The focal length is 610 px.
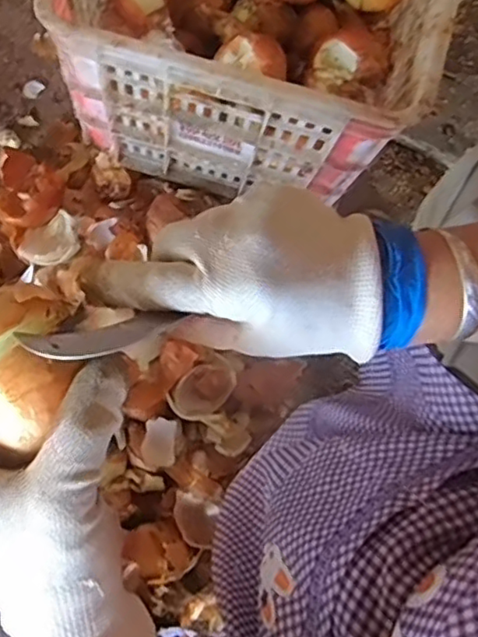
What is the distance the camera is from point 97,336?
0.881ft

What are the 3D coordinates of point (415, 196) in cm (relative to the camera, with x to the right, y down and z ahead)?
(23.4, -17.2, 83.5)

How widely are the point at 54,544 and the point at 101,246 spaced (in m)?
0.49

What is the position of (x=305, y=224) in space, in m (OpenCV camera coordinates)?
(0.032, -0.049, 0.301)

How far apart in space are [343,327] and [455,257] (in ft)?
0.22

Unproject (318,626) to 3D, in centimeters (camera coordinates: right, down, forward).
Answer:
(4.3, 17.3, 39.1)

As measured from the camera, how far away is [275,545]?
456 millimetres

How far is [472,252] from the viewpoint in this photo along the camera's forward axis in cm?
31.9

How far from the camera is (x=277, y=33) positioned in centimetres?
65.3

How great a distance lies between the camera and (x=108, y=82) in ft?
1.83

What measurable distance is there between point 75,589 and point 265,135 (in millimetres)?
458

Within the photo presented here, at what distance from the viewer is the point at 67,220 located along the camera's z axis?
0.73 metres

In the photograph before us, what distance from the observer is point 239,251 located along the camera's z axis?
0.28 meters

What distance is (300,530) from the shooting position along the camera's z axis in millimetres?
445

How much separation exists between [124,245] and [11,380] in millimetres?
452

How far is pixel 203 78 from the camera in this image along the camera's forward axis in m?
0.50

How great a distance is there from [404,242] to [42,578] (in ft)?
0.73
